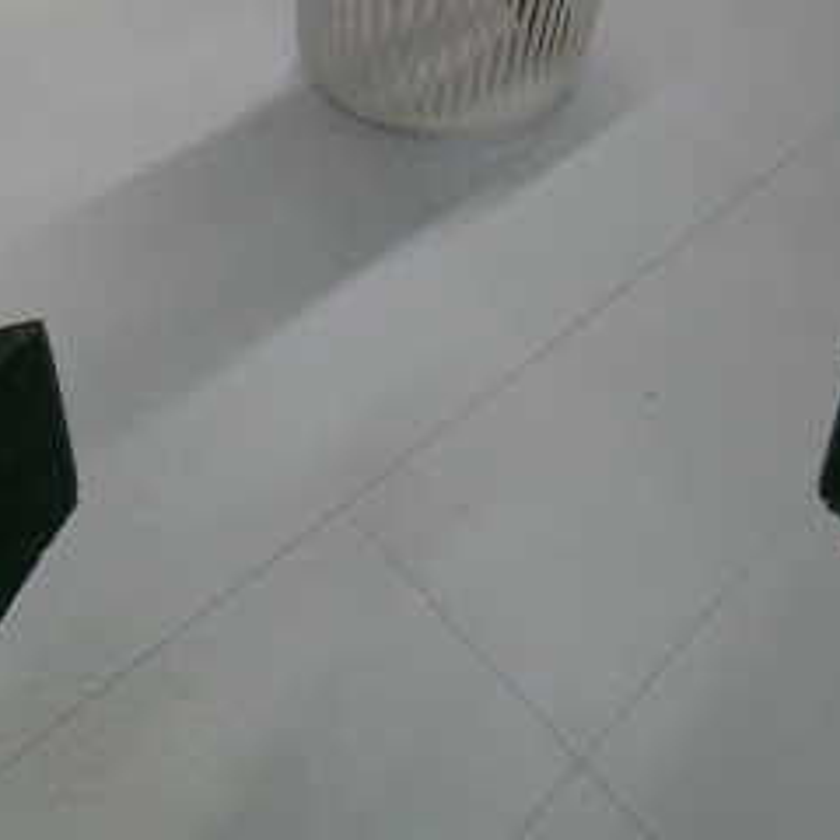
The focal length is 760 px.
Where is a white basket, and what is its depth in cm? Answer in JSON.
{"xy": [439, 64], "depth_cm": 27.4}
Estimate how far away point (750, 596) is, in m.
0.22
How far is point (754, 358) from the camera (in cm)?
26.7
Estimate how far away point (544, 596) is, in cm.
21.4
